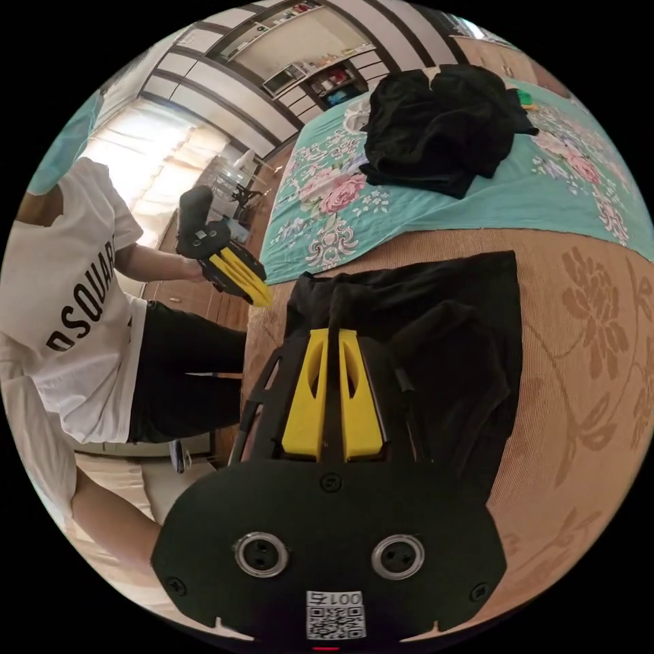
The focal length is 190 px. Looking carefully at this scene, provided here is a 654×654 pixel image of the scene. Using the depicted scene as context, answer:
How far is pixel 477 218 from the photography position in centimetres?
20.6

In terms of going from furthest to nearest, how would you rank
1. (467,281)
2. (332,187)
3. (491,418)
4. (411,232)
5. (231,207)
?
(231,207) → (332,187) → (411,232) → (467,281) → (491,418)

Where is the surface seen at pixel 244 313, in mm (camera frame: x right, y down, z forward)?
(-735, -174, 1551)

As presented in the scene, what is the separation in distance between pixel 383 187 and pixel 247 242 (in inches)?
77.23

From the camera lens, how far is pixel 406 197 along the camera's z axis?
28.1 centimetres

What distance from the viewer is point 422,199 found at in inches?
10.35

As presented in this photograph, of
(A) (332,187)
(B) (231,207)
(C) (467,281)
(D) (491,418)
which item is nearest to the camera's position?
(D) (491,418)

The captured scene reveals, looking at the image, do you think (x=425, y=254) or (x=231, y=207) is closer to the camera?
(x=425, y=254)

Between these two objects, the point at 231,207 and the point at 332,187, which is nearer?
the point at 332,187

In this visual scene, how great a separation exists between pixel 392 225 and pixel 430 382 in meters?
0.255

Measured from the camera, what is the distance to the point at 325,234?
36.4 cm

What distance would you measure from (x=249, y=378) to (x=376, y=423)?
1.233 ft

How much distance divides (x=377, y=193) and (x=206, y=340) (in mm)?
524

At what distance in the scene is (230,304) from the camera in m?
1.708

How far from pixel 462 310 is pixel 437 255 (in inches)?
3.82

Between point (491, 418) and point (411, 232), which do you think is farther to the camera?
point (411, 232)

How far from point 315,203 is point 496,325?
0.453m

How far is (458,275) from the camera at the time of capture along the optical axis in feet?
0.687

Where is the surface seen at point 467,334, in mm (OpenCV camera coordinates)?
(166, 1, 195)

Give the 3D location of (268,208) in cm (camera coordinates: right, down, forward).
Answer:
(-67.8, -139.7, 180.8)

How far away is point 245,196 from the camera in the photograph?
6.483 feet

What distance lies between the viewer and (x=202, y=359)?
0.428m

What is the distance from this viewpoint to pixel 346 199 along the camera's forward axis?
0.355m
